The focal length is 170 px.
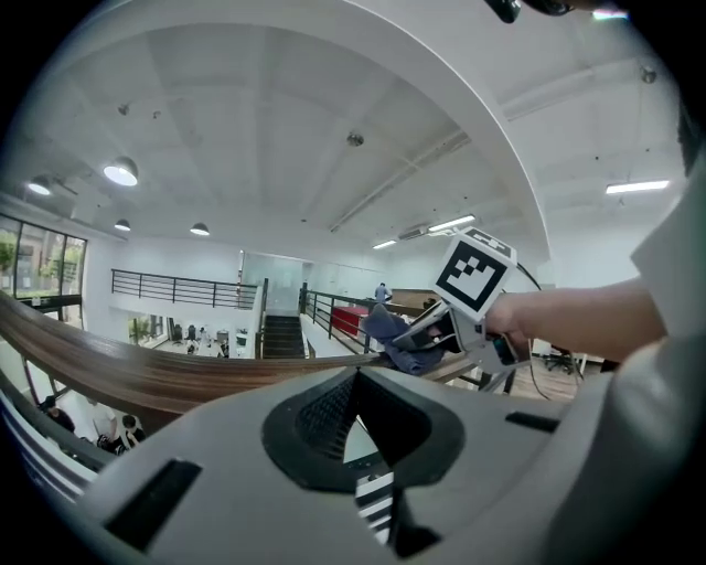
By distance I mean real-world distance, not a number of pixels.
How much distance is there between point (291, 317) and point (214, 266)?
3.348 m

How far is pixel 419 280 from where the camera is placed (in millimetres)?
5942

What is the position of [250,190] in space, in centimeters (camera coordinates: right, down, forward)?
(-295.7, -265.6, 385.4)

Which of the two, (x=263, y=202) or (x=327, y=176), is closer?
(x=327, y=176)

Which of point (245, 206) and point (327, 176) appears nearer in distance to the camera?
point (327, 176)

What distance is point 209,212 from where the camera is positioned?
421.6 centimetres

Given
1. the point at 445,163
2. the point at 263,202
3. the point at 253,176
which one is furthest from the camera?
the point at 263,202

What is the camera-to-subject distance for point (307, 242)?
19.958 ft

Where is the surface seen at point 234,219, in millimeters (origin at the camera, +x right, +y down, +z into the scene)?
(-4143, -2237, 4711)

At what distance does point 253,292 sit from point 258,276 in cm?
157.1

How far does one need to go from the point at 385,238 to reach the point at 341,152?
4.191m

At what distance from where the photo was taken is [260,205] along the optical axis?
4786 millimetres

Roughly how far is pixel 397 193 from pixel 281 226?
4158 mm

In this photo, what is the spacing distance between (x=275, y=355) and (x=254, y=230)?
4.244 meters

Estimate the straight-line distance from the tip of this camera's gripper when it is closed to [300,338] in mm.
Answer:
5582

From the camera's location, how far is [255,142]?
2.261m

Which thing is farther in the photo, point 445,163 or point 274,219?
point 274,219

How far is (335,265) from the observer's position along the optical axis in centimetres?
667.7

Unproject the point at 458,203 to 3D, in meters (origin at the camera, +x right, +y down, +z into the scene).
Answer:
(2.447, -1.945, 3.391)

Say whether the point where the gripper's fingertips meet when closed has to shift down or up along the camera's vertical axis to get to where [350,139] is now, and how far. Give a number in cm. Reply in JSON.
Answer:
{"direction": "up", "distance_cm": 176.3}

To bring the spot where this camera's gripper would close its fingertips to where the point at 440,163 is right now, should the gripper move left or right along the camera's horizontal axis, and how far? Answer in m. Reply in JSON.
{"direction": "right", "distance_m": 1.514}

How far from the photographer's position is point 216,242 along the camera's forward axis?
15.446ft

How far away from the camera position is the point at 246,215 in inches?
191.26

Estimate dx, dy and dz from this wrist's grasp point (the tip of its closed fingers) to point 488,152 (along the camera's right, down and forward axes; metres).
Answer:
(2.114, -2.178, 1.711)

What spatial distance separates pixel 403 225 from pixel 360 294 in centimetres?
335.6

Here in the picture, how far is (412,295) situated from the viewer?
244.77 inches

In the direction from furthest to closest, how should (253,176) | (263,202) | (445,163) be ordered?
(263,202), (253,176), (445,163)
